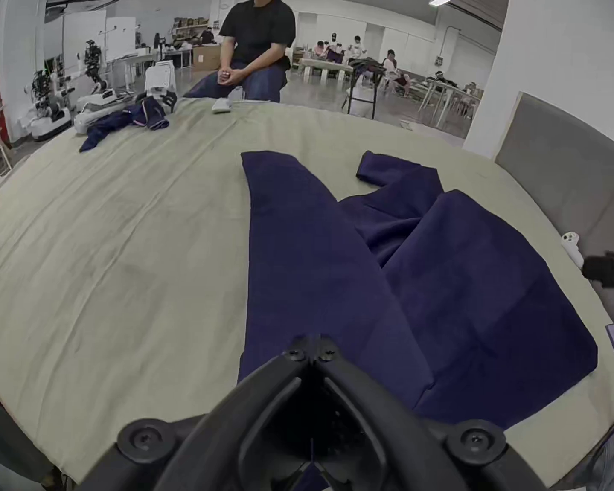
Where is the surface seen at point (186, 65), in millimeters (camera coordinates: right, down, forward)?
(-4259, -6182, 6214)

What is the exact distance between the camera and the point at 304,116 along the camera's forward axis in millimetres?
768

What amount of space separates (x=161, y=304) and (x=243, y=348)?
10.7 centimetres

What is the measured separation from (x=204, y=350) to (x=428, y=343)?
233 mm

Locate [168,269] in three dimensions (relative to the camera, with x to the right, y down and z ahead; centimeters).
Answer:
(-17.1, 3.0, 27.0)

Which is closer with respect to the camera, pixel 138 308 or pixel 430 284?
pixel 138 308

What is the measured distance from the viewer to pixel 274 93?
1123 mm

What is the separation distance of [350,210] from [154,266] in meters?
0.298

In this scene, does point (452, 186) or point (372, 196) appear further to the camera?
point (452, 186)

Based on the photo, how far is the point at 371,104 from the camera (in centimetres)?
266.5

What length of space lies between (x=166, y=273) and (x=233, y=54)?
1499mm

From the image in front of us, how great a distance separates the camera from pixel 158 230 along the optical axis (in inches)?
12.24

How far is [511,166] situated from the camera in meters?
0.774

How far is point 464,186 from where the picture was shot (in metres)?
0.564

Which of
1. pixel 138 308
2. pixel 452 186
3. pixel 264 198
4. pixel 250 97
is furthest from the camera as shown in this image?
pixel 250 97

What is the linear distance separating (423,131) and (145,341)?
353.9cm

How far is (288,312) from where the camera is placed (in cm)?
24.1

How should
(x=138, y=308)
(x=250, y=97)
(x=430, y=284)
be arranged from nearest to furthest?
(x=138, y=308), (x=430, y=284), (x=250, y=97)

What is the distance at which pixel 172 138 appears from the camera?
0.533 meters

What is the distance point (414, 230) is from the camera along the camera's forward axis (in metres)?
0.334

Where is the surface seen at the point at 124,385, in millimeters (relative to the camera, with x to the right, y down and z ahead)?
(-178, 137, 167)

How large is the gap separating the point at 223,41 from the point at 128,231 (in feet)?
4.936

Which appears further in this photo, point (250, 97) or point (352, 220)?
point (250, 97)
